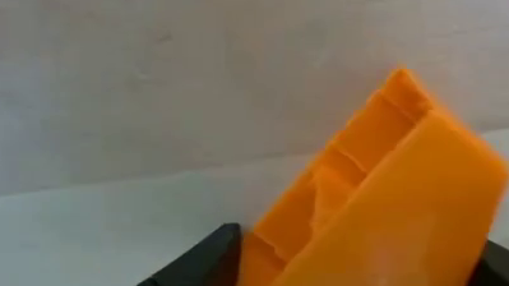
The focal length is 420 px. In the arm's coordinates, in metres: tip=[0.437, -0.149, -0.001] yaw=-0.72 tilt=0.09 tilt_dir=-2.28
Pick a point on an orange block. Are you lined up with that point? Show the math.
Orange block: pixel (369, 253)
Going straight down, the gripper lands at: (343, 243)
Offset right in the picture ≈ 0.002 m
Offset up in the picture ≈ 0.014 m (measured parallel to the ground, though from here the point appears below the landing spot)
Picture right, in the arm's axes = (cos(yaw), sin(yaw)) = (cos(-0.72), sin(-0.72)) = (0.752, -0.659)
Picture up, in the arm's axes = (-sin(yaw), cos(yaw)) = (0.659, 0.752)
Move = offset right × picture right + offset up × picture up = 0.002 × (0.752, -0.659) + 0.014 × (0.659, 0.752) = (0.011, 0.009) m
Target = tip + move = (0.437, -0.149) + (0.011, 0.009) = (0.448, -0.140) m
Distance to move = √(0.011² + 0.009²) = 0.014 m
Lined up (within 0.02 m)? 0.014 < 0.02, so yes
